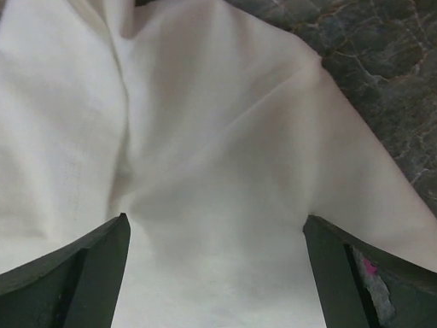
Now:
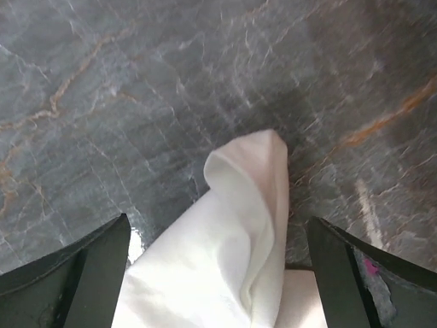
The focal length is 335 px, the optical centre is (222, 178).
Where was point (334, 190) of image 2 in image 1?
[405, 7]
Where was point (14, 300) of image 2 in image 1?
on the gripper
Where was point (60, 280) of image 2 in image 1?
on the gripper
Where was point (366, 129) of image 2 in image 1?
out of view
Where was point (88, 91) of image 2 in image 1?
out of view
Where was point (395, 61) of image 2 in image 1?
out of view
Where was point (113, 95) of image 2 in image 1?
out of view
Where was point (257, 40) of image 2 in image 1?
out of view
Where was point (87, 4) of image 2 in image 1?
out of view
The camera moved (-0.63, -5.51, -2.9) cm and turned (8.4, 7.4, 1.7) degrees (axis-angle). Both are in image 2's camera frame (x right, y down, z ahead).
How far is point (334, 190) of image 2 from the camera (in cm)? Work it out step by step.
In image 1: (405, 7)
Lens distortion: small
Corrected for the turn = (405, 7) rotated by (-8.4, -7.4, -1.7) degrees = (340, 68)
Disparity in y = 68 - 190 = -122 px
Pixels from centre = 68 - 178 = -110 px
Depth = (focal length * move down - pixels from centre * move ahead) / disparity = (335 * (-5.51) - (-110) * (-2.9)) / (-122) = (-1845.85 - 319) / (-122) = -2164.85 / (-122) = 17.7 cm
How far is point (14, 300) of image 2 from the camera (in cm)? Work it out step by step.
In image 1: it moves with the camera, so can't triangulate
Estimated depth ≈ 6.7 cm
